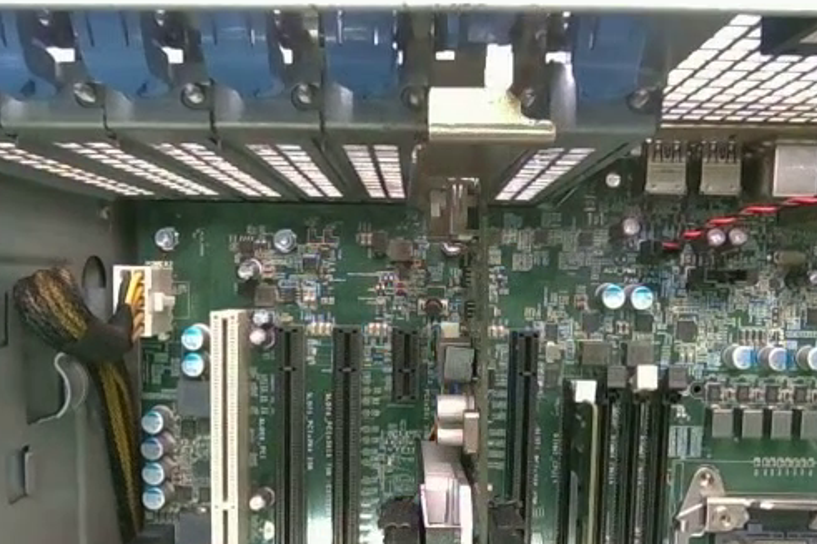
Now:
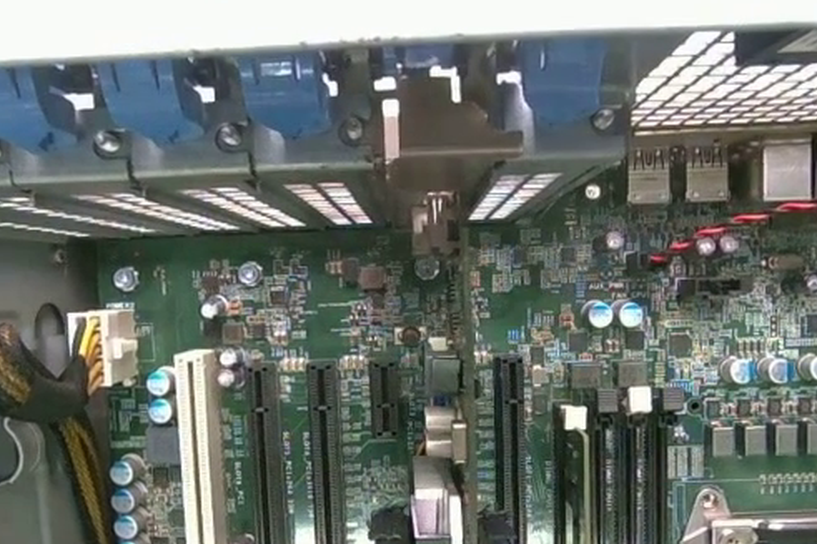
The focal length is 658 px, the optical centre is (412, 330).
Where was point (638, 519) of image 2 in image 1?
[637, 493]
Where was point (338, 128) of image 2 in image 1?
[401, 94]
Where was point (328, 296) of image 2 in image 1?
[357, 266]
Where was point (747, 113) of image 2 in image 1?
[763, 112]
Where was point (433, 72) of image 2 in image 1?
[490, 48]
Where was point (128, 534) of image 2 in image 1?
[155, 481]
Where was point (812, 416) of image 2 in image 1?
[807, 405]
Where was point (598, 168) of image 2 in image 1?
[625, 148]
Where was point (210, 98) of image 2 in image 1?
[289, 60]
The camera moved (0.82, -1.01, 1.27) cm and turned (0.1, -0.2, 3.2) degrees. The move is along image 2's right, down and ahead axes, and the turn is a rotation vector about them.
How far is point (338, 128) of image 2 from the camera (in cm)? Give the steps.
Same point in image 1: (401, 94)
Lens distortion: small
Corrected for the turn = (401, 94) rotated by (-0.1, 0.2, -3.2) degrees = (390, 96)
Parallax in x = 390 − 338 = 52 px
Pixels from centre = 390 − 412 = -22 px
Depth = (focal length × move right − pixels from centre × move ahead) ÷ parallax = (658 × 0.82 − (-22) × 1.27) ÷ 52 = (539.56 − (-27.94)) ÷ 52 = 567.5 ÷ 52 = 10.9 cm
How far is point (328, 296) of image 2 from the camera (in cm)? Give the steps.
Same point in image 1: (357, 266)
Lens distortion: small
Corrected for the turn = (357, 266) rotated by (-0.1, 0.2, -3.2) degrees = (356, 270)
Parallax in x = 356 − 328 = 28 px
Pixels from centre = 356 − 412 = -56 px
Depth = (focal length × move right − pixels from centre × move ahead) ÷ parallax = (658 × 0.82 − (-56) × 1.27) ÷ 28 = (539.56 − (-71.12)) ÷ 28 = 610.68 ÷ 28 = 21.8 cm
